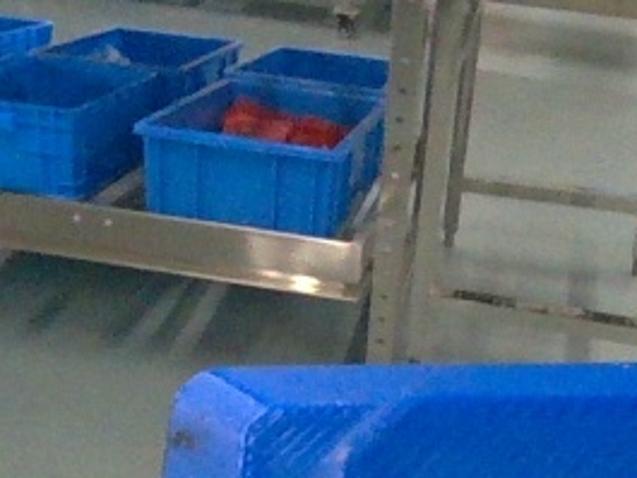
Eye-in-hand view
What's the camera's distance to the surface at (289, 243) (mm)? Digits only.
1648
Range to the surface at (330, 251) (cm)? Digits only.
163.8
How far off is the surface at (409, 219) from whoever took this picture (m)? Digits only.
1.758
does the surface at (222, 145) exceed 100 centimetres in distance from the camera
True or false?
true
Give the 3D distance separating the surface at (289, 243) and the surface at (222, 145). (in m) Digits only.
0.193
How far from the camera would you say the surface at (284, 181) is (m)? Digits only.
1.625
